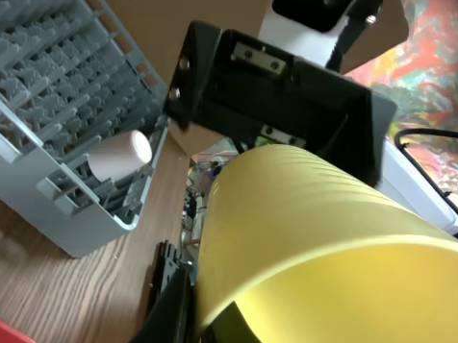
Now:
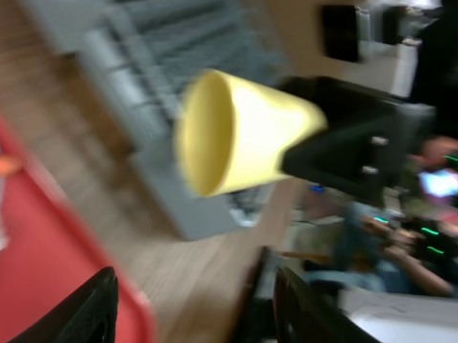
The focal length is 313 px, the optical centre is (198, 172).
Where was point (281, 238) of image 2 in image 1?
[176, 231]
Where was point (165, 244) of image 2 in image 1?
[46, 269]
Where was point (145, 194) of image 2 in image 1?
[12, 222]
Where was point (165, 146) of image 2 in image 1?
[21, 166]
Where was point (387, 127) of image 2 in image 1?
moved
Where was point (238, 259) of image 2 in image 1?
[134, 263]
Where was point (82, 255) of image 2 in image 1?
out of view
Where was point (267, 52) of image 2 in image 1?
[130, 53]
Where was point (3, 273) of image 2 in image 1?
out of view
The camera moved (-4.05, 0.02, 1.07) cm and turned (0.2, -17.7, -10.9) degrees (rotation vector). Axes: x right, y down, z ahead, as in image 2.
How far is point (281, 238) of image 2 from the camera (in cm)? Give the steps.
Same point in image 1: (176, 231)
Lens distortion: small
With the camera's turn undone = (176, 231) rotated by (-0.2, 17.7, 10.9) degrees = (262, 237)
Shift in x = 262 − 281 = -19 px
Pixels from centre = 262 − 198 = 64 px
Depth = (focal length × move right − pixels from centre × move ahead) / shift = (313 × (-4.05) − 64 × 1.07) / (-19) = (-1267.65 − 68.48) / (-19) = -1336.13 / (-19) = 70.3 cm
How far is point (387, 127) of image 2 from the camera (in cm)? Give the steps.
Same point in image 1: it moved, so can't triangulate
Depth by eye ≈ 19.2 cm
